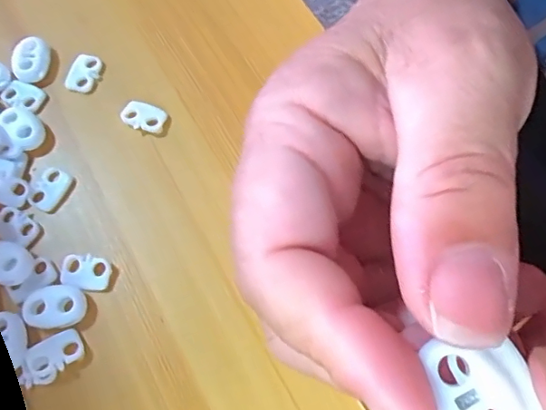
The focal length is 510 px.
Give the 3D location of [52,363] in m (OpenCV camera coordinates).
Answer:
(-0.076, 0.054, 0.177)

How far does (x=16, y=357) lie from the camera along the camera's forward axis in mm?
178

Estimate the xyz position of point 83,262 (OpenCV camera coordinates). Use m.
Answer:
(-0.071, 0.022, 0.192)

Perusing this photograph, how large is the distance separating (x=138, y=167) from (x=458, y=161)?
148mm

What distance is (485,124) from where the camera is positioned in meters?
0.095

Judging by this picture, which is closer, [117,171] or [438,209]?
[438,209]

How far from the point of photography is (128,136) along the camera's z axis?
217mm

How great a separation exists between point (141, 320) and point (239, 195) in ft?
0.339

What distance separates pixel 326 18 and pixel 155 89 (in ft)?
2.433

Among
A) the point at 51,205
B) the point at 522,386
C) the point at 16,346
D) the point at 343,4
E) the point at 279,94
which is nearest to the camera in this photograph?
the point at 522,386

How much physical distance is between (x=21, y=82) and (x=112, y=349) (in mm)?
125

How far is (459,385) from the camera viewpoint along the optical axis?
3.52 inches

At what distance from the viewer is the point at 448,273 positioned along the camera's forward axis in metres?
0.088

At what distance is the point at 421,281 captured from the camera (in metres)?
0.089

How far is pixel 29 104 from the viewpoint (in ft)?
0.730

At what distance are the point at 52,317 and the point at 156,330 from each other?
0.037 metres

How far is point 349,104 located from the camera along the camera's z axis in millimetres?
109

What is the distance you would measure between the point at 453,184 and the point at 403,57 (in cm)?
3.4

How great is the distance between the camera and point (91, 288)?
19.0cm

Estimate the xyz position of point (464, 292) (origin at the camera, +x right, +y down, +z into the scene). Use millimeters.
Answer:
(32, 15, 87)

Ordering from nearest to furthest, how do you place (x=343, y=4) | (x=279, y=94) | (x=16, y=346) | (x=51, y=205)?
(x=279, y=94)
(x=16, y=346)
(x=51, y=205)
(x=343, y=4)

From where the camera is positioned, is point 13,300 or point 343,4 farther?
point 343,4

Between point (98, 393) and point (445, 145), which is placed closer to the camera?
point (445, 145)
